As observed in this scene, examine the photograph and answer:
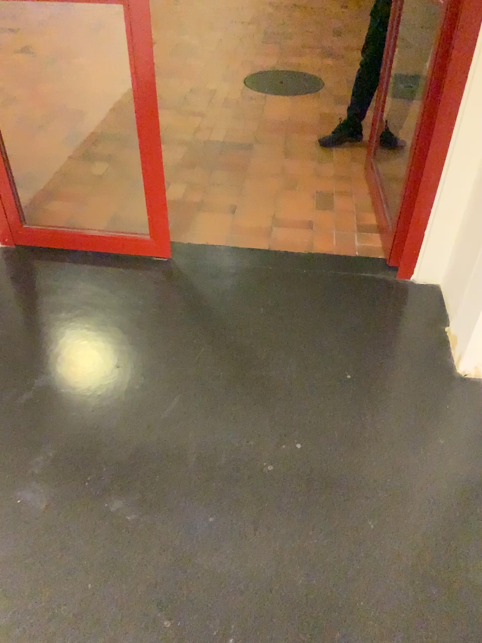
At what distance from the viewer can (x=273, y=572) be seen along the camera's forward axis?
135 centimetres

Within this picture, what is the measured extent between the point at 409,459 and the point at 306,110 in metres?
3.07

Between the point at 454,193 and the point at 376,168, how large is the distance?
125 centimetres

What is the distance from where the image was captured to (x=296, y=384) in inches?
73.3

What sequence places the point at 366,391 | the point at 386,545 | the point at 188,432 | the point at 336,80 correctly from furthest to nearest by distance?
the point at 336,80, the point at 366,391, the point at 188,432, the point at 386,545

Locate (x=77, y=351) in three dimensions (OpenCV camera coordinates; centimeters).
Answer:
(-60, 14, 198)

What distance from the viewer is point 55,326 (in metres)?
2.08

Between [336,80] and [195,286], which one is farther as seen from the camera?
[336,80]

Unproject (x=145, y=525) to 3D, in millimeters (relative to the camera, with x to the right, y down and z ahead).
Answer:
(-256, 571, 1450)

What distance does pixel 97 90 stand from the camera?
4312mm

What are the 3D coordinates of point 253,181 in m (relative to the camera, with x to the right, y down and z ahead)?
(0.08, -0.76, 3.05)

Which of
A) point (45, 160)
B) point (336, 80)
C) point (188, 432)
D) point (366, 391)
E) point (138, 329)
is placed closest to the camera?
point (188, 432)

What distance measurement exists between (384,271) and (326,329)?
498 millimetres

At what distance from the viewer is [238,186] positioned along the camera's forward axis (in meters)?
3.00

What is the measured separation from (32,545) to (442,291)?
1.77 m

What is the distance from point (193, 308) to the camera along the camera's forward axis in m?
2.17

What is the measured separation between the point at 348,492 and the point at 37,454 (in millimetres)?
934

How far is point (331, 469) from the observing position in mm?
1596

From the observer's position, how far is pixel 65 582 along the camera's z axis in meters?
1.33

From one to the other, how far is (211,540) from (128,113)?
338 centimetres

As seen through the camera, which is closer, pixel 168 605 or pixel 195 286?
pixel 168 605

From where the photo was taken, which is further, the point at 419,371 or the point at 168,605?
the point at 419,371

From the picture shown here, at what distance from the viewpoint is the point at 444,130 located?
6.19 feet
